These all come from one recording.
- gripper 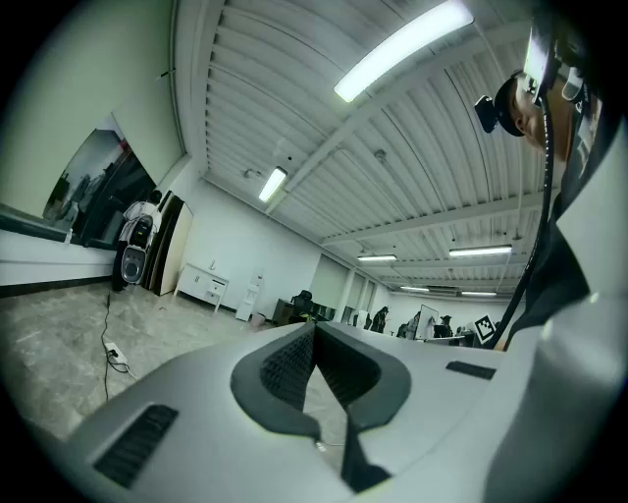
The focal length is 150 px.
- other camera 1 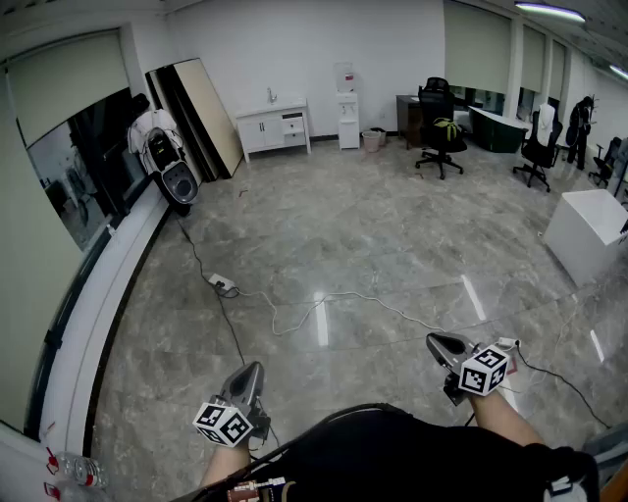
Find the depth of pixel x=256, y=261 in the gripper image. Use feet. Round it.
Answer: 13
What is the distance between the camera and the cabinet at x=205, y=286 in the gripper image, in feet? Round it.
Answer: 9
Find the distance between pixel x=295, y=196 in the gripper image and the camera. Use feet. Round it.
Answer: 10
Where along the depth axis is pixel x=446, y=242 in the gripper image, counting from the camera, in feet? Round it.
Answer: 9
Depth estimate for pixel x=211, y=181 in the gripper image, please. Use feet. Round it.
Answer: 10
